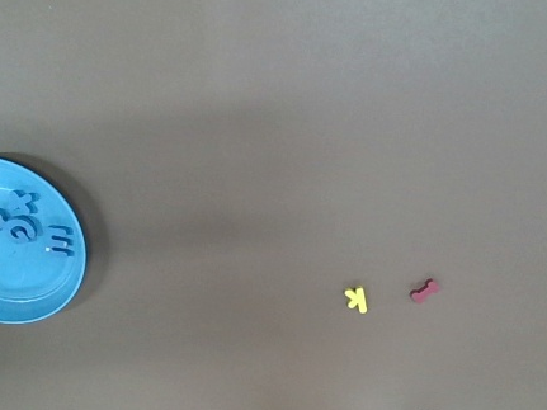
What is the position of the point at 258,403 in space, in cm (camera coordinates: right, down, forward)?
(-2.0, 26.1, 63.2)

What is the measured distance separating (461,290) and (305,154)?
9.79 inches

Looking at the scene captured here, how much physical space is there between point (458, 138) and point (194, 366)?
420 mm

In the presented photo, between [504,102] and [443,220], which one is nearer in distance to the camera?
[504,102]

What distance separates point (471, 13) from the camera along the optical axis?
48.7 cm

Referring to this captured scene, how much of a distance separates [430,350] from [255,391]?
232 millimetres

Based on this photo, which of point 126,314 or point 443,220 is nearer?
point 443,220

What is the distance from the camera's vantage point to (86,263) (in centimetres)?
58.6

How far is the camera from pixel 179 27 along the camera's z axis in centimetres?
50.8

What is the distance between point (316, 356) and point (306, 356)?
0.042ft

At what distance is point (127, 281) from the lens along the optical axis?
0.590m

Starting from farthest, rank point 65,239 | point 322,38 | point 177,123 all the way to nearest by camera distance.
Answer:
point 65,239 → point 177,123 → point 322,38

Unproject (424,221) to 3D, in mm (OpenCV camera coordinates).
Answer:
(172, 19, 550)

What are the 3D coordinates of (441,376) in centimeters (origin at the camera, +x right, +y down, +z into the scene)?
(21.6, 22.1, 60.6)

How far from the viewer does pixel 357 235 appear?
55.9 centimetres

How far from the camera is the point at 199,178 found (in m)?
0.551

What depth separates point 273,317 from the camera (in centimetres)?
59.5

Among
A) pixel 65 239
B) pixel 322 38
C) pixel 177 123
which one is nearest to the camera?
pixel 322 38

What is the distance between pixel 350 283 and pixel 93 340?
330 millimetres

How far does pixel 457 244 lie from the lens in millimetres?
555

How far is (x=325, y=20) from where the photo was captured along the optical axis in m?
0.498

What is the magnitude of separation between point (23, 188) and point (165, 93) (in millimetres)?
192

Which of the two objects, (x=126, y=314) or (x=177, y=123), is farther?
(x=126, y=314)
